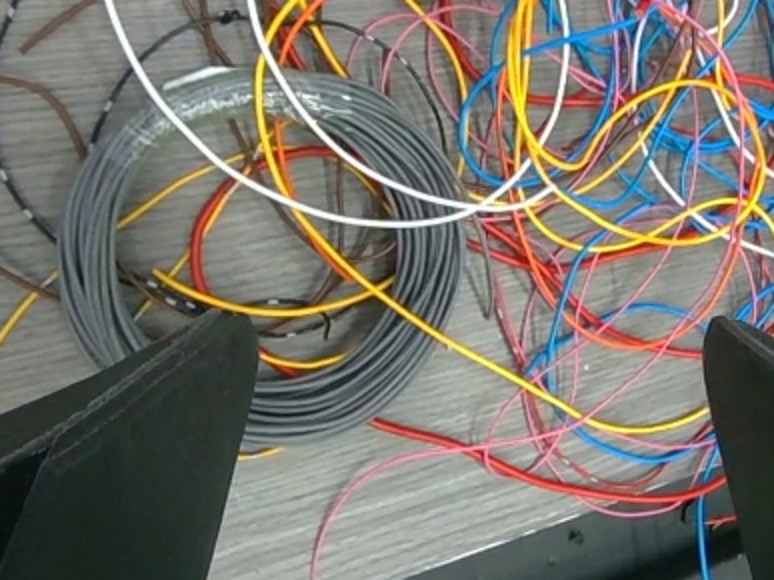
sideways alignment to the grey coil ... 53 mm to the left.
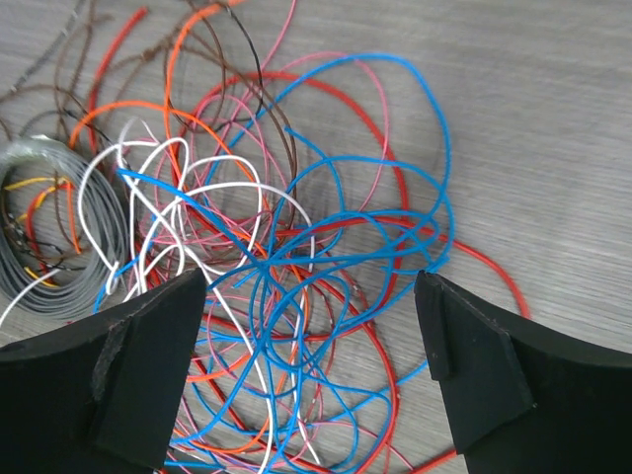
sideways alignment to the grey coil at (69,301) ... 157 mm to the left.
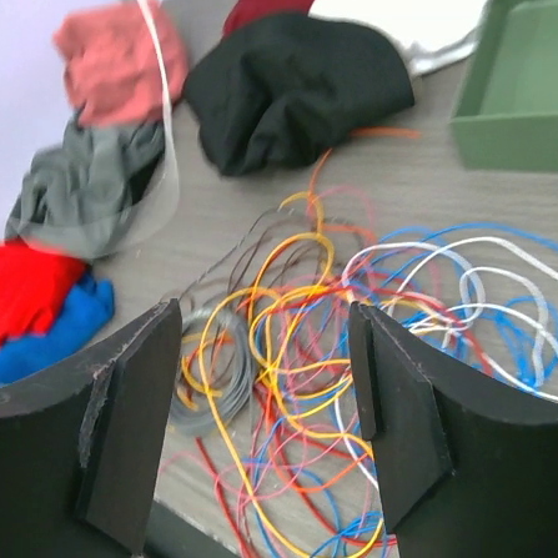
sideways alignment to the cloth at (285,89) ... 13 mm to the right.
